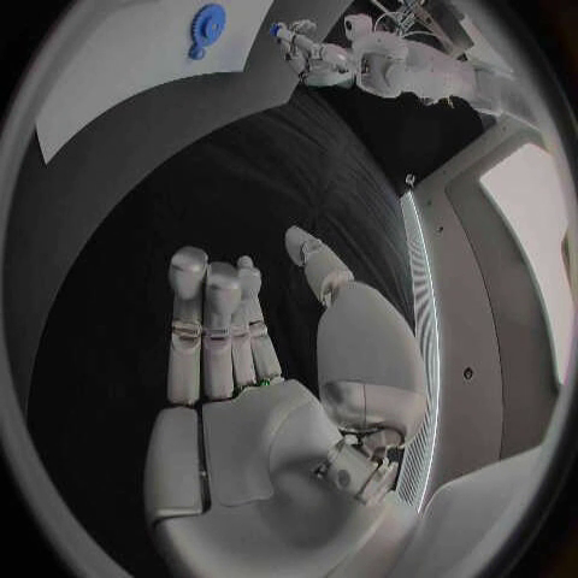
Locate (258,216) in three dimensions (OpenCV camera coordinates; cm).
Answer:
(-11.4, -25.3, 67.8)

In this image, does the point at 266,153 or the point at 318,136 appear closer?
the point at 266,153

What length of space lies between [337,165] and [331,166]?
132mm

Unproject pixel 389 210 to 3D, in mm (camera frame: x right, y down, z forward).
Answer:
(1336, -799, 1723)

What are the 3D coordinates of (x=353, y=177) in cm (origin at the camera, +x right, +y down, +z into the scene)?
(68.1, -87.8, 138.1)

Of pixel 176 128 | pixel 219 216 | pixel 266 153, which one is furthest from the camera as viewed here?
pixel 266 153

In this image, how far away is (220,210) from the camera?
591mm

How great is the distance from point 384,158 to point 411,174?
607 millimetres

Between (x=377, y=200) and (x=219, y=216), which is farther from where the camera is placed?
(x=377, y=200)

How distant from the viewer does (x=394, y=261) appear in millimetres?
1304

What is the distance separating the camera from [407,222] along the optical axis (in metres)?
2.046

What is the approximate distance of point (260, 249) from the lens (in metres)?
0.632

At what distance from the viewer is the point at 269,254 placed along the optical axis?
0.644m

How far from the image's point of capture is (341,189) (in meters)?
1.154

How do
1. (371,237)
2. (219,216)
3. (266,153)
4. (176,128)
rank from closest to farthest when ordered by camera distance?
(176,128), (219,216), (266,153), (371,237)

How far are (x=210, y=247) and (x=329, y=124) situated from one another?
6.746 feet

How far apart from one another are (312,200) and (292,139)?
0.528m

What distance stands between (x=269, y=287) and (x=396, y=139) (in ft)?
10.528

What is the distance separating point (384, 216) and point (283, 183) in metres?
1.333

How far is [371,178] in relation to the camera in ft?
5.613

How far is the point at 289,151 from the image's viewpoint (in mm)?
973

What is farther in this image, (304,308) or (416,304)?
(416,304)

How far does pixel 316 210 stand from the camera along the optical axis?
2.956ft
